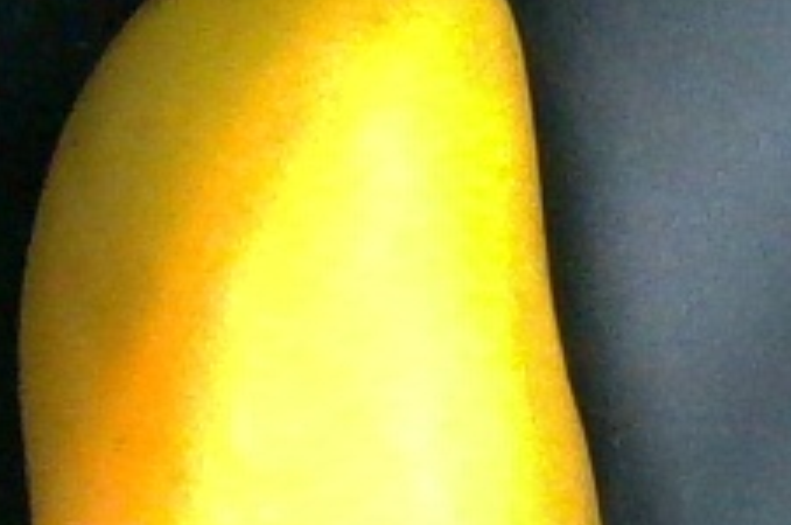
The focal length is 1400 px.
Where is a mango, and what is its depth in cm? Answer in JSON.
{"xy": [313, 442], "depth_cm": 13.6}
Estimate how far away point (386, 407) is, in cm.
13.5
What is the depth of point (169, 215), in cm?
14.2
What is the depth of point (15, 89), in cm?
18.7
